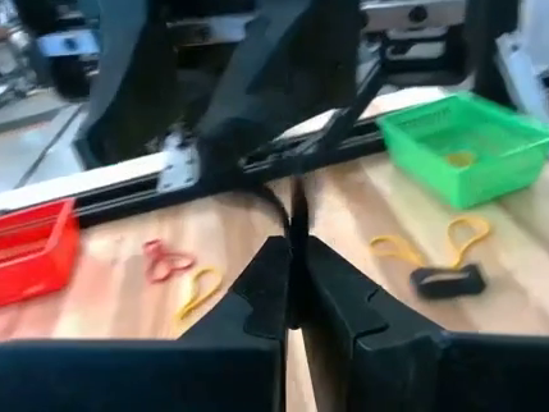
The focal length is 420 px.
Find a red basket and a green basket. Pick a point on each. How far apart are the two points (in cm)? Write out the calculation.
Red basket: pixel (18, 264), depth ≈ 41.7 cm
Green basket: pixel (471, 149), depth ≈ 48.8 cm
Difference in the image plane ≈ 51.0 cm
Depth difference = 48.8 − 41.7 = 7.1 cm
Straight-line distance = √(difference in the image plane² + depth difference²) = √(51.0² + 7.1²) = 51.5 cm
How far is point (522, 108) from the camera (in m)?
0.47
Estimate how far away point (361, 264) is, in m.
0.38
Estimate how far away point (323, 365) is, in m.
0.08
